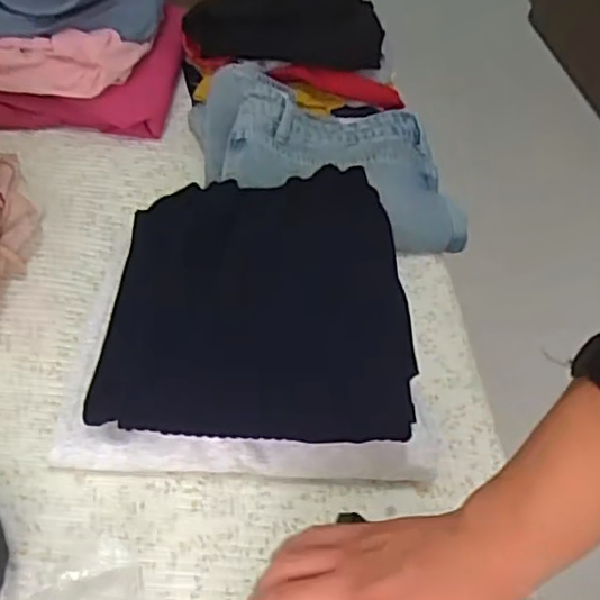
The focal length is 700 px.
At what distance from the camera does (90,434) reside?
0.536 meters

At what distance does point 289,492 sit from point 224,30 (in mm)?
614

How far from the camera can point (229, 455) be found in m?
0.552

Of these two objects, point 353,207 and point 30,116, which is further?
point 30,116

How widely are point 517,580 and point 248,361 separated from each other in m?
0.280

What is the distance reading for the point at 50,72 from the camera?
804 mm

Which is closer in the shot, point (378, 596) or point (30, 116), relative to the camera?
point (378, 596)

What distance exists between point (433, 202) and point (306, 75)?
0.257m

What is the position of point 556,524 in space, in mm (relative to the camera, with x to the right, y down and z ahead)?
(134, 119, 381)

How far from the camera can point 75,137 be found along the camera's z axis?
855 mm

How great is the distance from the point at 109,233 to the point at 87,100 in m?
0.182

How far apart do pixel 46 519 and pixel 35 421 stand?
0.302 feet

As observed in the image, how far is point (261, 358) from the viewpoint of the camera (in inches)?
23.43

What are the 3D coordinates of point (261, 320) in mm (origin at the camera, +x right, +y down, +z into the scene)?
(-35, 19, 622)

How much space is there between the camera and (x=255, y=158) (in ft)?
2.533

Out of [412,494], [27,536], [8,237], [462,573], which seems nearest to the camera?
[462,573]

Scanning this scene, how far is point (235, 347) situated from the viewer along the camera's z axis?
0.601m

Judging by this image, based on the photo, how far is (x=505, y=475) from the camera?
0.399 meters

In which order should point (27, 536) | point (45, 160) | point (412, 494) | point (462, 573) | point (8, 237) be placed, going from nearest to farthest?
point (462, 573) → point (27, 536) → point (412, 494) → point (8, 237) → point (45, 160)

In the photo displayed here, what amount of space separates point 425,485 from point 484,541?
0.208m

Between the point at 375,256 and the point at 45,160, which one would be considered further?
the point at 45,160

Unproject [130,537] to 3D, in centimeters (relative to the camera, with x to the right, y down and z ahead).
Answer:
(-13.1, 18.5, 51.8)

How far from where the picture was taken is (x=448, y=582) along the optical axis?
1.235ft
